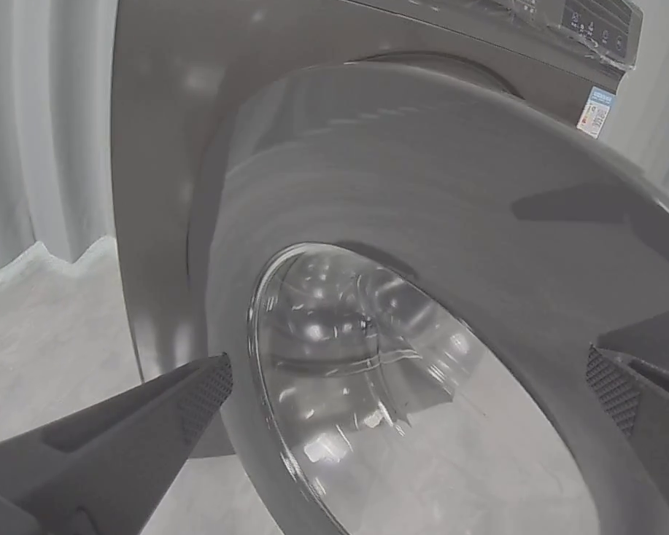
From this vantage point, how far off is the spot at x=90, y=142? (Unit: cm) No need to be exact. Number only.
75
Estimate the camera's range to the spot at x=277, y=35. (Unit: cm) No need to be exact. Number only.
25
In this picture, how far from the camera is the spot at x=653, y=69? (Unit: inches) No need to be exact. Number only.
44
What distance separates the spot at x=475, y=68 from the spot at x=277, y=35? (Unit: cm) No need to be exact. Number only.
20
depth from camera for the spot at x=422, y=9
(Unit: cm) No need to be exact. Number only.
26
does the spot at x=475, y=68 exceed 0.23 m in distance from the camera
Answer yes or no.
Yes
